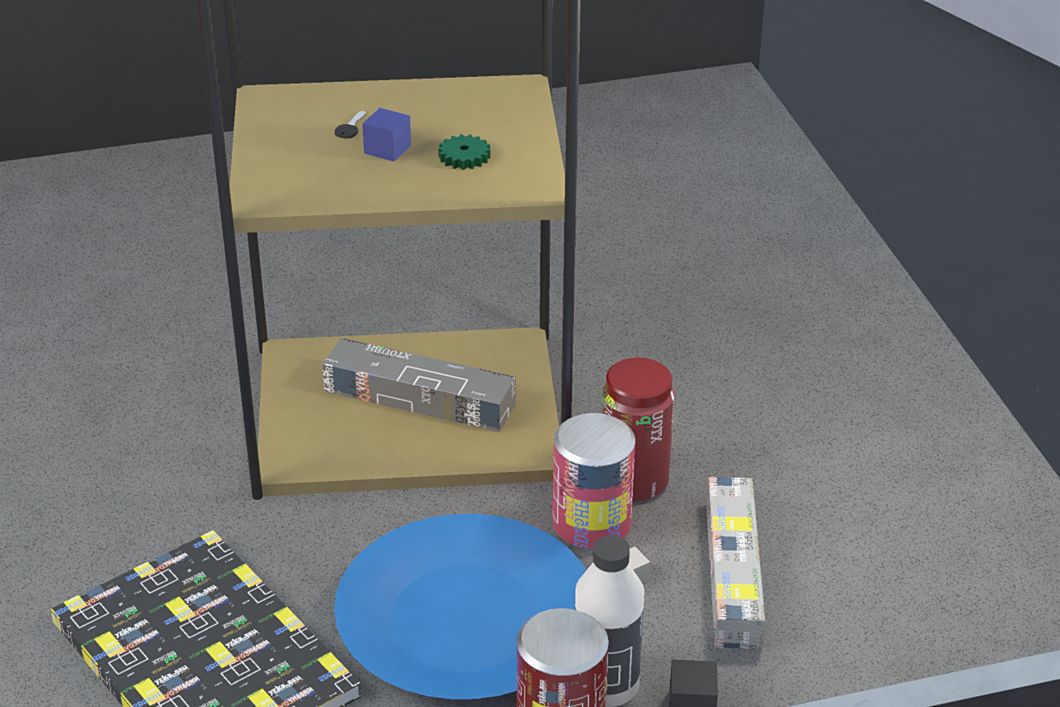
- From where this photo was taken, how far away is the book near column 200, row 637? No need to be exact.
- 169 cm
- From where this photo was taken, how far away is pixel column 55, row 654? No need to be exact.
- 169 cm
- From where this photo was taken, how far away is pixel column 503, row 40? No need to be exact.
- 242 cm
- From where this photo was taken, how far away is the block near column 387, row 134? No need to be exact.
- 173 cm
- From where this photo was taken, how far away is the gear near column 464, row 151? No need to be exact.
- 174 cm
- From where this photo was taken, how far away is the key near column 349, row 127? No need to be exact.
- 178 cm
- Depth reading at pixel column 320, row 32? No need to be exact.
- 235 cm
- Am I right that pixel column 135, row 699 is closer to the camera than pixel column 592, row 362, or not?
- Yes
